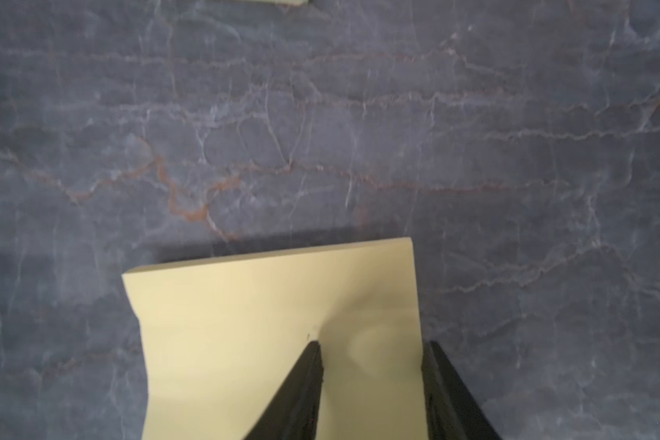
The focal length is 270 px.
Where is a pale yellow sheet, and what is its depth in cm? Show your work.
Pixel: (231, 315)
Endpoints: (146, 370), (421, 342)
Size in pixels = √((421 − 146)² + (370 − 342)²) = 276 px
Real size ≈ 10.5 cm
Distance from the camera = focal length × real size ÷ size in pixels = 270 × 10.5 ÷ 276 = 10.3 cm
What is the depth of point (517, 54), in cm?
10.1
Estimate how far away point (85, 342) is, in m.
0.106
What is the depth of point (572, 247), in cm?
10.0
